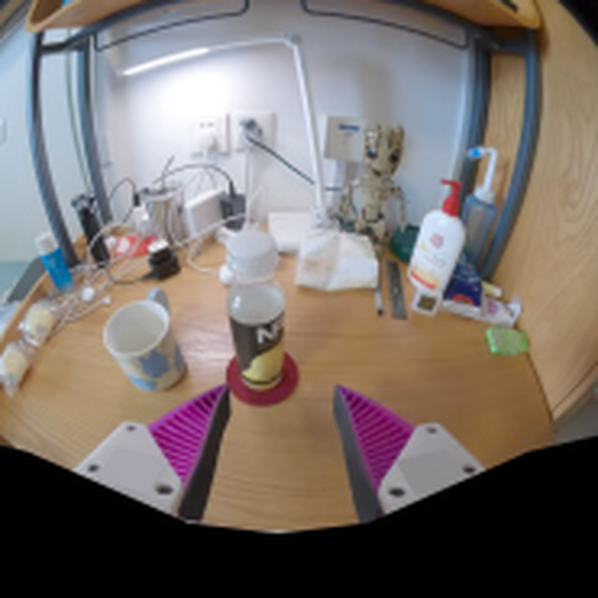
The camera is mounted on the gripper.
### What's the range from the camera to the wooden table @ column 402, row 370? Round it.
19 centimeters

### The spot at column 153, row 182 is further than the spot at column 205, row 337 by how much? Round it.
10 centimeters

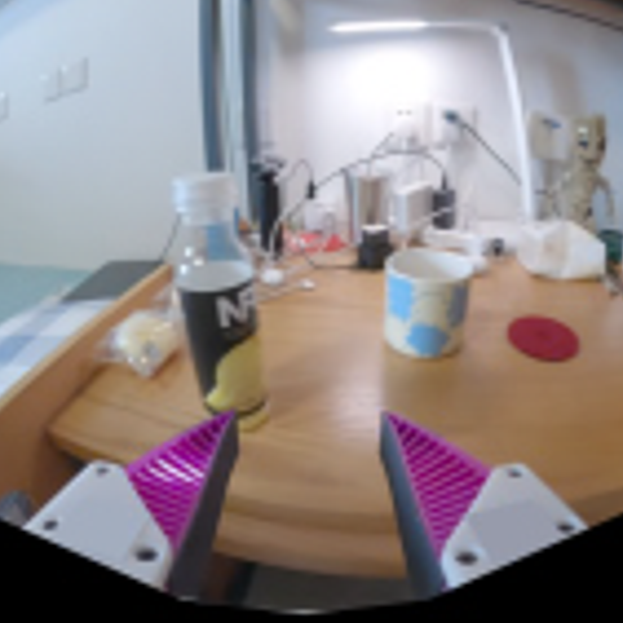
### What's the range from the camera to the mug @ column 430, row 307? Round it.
36 centimeters

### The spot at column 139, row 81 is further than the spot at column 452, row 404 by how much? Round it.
36 centimeters

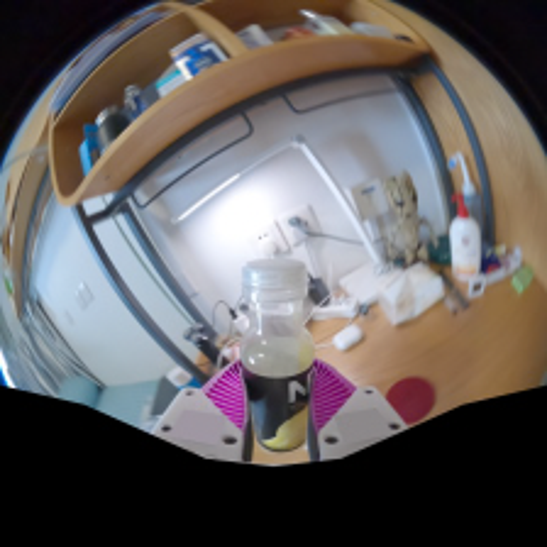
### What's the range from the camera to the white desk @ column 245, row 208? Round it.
29 centimeters

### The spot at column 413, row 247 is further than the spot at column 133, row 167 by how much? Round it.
6 centimeters

